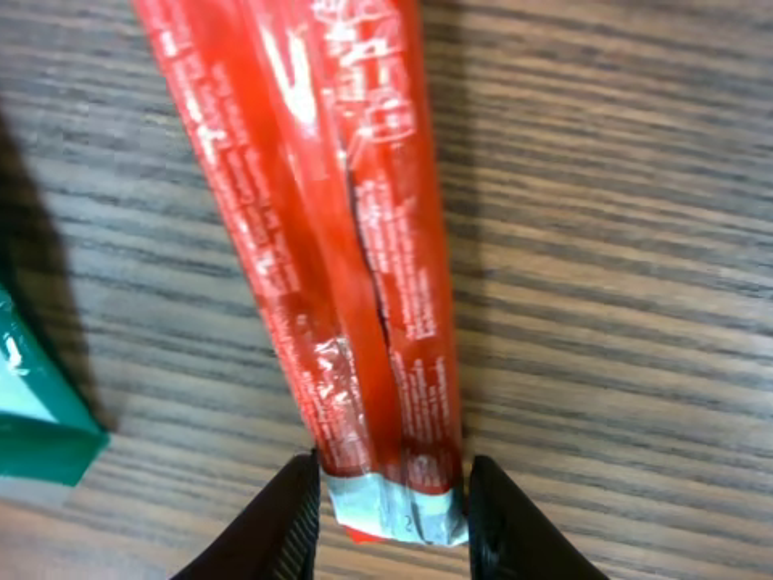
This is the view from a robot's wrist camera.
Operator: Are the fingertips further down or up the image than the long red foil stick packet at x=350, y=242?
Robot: Down
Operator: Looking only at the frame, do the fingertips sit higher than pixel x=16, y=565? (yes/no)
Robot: Yes
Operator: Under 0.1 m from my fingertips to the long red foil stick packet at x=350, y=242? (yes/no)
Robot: Yes
